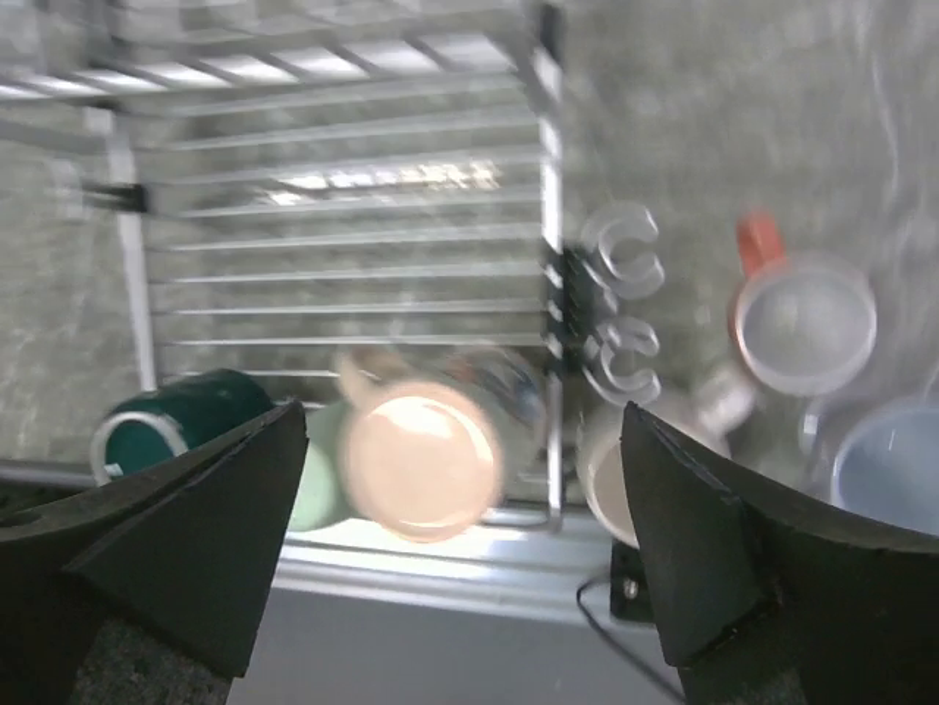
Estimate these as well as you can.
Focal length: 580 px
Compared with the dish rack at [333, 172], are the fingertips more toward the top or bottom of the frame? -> bottom
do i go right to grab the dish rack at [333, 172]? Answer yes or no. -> no
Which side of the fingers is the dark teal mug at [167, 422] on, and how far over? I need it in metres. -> left by 0.18 m
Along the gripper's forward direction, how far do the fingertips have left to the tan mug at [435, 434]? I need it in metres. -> 0.05 m
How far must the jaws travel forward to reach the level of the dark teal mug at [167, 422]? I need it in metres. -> 0.10 m
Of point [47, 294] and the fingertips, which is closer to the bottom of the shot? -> the fingertips
